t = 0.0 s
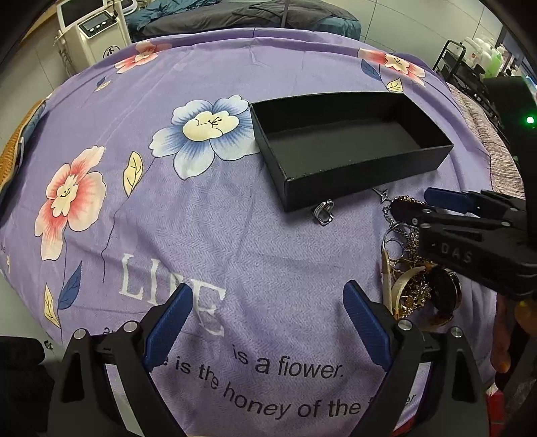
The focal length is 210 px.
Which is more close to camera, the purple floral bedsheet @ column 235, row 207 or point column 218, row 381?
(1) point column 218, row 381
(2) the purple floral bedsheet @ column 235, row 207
1
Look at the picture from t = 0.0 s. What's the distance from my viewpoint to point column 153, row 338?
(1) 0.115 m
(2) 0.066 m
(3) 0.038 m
2
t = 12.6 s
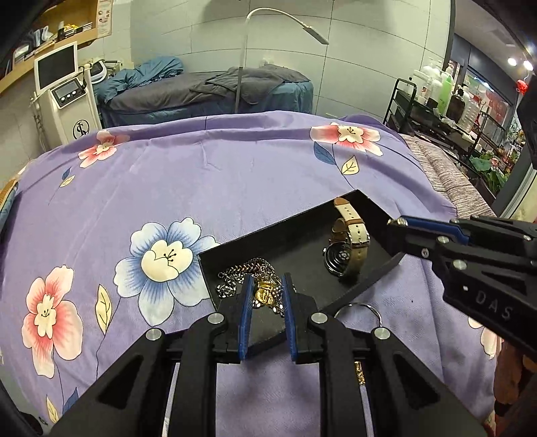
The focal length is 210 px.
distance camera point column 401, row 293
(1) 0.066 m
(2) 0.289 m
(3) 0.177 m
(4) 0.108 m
3
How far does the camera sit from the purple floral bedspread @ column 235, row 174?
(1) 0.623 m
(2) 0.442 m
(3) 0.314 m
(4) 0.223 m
3
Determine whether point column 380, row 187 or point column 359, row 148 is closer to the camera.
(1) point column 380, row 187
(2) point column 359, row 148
1
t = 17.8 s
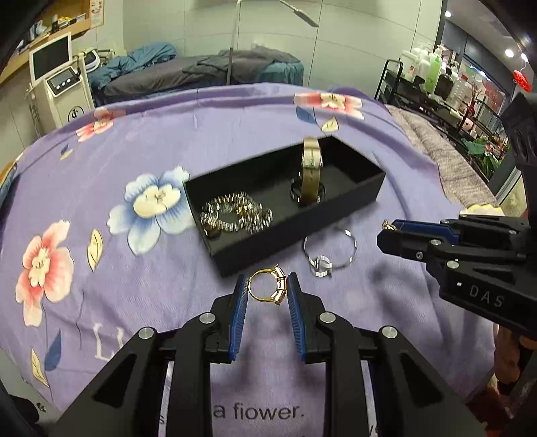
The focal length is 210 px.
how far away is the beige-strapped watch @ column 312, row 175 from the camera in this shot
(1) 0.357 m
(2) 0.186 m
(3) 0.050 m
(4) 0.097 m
2
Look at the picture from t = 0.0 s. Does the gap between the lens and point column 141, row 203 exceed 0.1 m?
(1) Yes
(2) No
1
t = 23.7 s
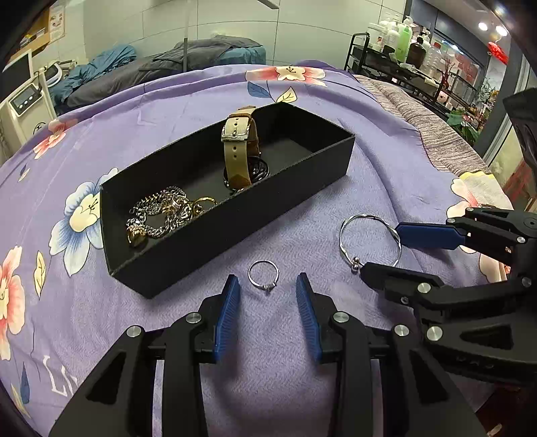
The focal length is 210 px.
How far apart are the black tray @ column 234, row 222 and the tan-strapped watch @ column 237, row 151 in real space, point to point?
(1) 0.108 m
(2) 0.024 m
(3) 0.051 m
3
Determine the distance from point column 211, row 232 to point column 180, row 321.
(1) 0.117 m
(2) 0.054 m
2
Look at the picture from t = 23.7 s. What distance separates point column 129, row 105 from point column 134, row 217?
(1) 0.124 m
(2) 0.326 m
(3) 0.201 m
2
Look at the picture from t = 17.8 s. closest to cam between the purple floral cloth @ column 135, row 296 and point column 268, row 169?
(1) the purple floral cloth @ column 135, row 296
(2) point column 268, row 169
1
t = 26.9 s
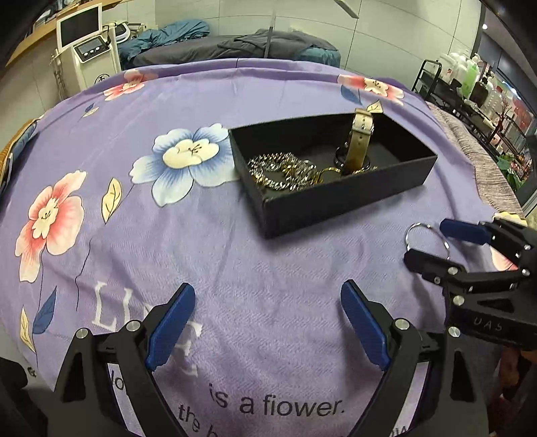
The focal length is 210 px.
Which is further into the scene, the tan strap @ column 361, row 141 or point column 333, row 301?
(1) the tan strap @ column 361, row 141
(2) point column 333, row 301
1
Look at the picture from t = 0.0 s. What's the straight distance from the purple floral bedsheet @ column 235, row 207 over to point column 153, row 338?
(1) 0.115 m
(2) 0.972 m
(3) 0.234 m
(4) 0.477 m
1
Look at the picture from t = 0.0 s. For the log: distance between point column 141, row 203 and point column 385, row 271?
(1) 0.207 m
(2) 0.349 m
1
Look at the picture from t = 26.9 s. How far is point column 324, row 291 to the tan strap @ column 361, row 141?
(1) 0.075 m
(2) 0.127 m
2
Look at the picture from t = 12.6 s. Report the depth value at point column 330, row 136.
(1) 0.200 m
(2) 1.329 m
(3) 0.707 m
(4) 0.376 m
4
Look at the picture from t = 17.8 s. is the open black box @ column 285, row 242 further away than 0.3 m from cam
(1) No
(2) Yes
1
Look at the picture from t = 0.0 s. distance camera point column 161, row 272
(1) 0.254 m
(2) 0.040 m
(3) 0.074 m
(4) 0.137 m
4
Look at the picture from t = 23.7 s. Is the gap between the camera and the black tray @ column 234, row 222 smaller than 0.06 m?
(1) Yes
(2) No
2
